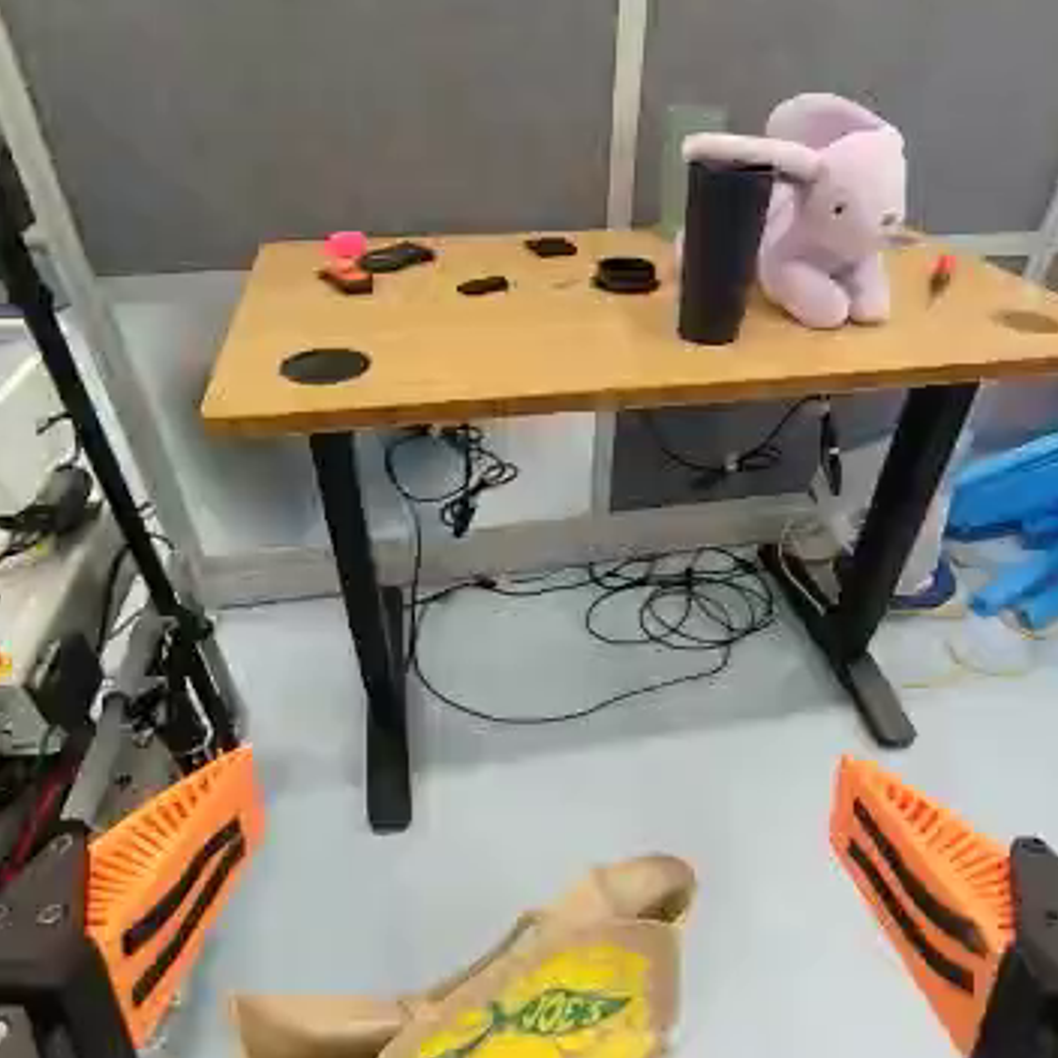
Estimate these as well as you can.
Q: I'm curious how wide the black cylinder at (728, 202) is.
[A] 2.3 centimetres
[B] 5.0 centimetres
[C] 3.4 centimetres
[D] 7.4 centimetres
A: D
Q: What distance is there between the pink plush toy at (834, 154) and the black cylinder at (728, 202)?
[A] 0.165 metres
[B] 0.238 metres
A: A
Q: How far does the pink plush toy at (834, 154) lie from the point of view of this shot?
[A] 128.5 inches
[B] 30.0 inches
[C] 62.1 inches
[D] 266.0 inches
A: B
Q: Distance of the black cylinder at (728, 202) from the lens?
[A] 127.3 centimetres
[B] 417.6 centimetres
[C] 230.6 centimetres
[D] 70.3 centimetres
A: D
